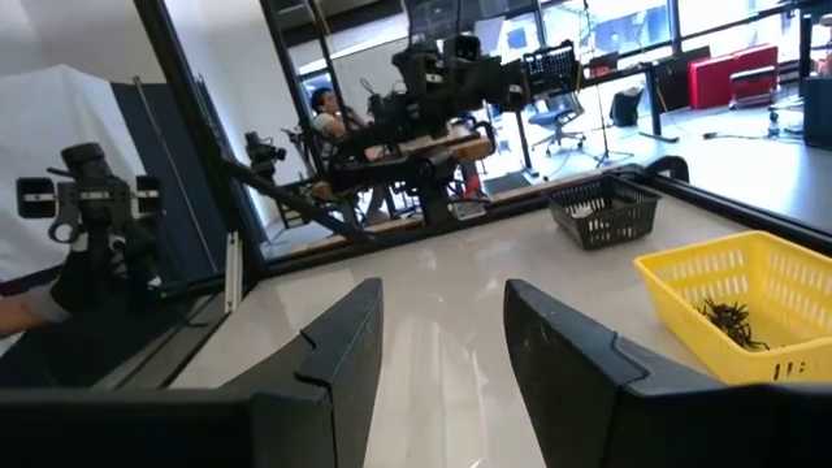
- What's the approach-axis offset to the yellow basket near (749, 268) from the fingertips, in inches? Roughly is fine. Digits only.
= 10
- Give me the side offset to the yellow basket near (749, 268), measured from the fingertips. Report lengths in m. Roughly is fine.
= right: 0.29
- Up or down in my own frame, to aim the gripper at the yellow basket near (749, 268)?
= down
